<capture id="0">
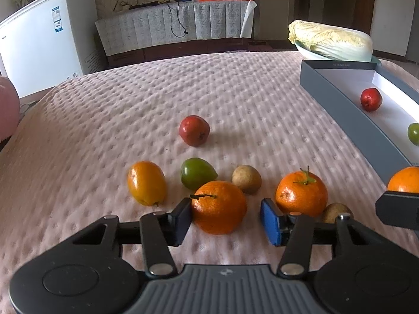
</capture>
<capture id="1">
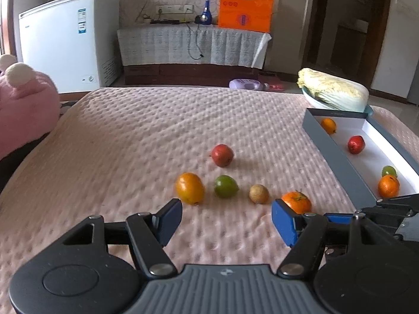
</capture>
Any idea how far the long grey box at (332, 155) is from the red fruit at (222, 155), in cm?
17.7 cm.
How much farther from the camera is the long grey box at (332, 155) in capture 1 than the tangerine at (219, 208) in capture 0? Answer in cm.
19.0 cm.
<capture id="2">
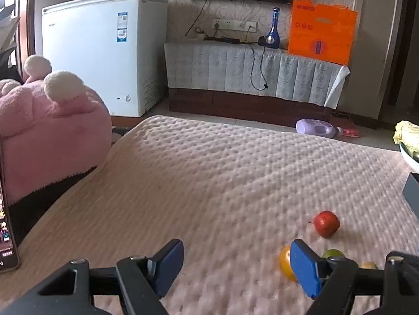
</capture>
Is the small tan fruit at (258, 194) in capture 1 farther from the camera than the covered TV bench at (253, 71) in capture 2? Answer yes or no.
No.
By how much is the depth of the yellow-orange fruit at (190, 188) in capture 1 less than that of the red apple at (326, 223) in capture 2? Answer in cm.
5.6 cm.
